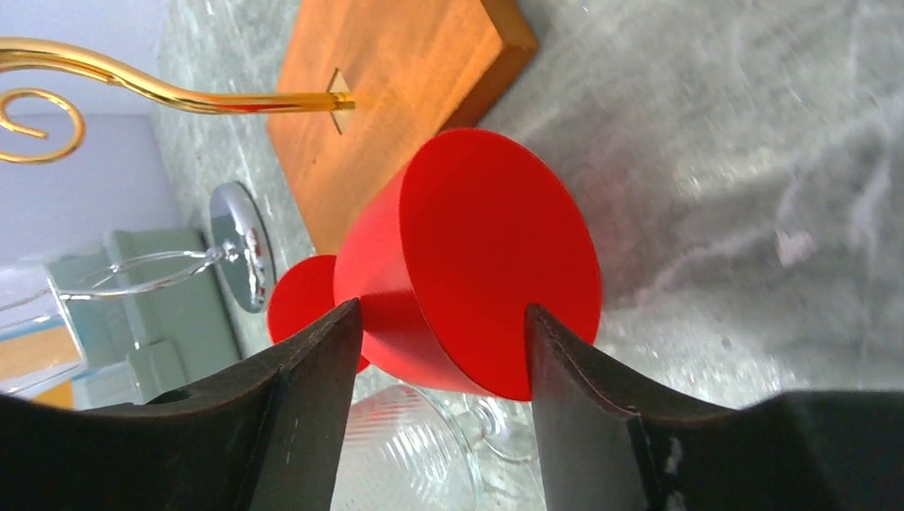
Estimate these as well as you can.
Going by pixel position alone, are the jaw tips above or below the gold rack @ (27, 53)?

Below.

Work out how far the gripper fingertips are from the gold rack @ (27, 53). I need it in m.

About 0.183 m.

